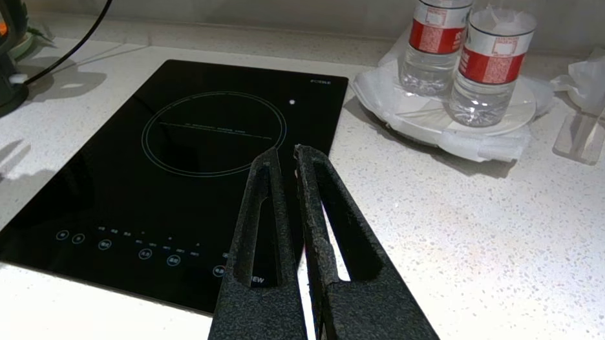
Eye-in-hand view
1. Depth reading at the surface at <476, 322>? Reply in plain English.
Estimated at 371 mm.
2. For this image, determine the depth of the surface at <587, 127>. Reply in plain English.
Approximately 580 mm.
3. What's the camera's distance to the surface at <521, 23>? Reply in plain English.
It's about 451 mm away.
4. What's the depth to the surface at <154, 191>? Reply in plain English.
The depth is 466 mm.
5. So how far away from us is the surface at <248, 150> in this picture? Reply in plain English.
I'd estimate 525 mm.
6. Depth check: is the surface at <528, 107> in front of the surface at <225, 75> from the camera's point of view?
Yep.
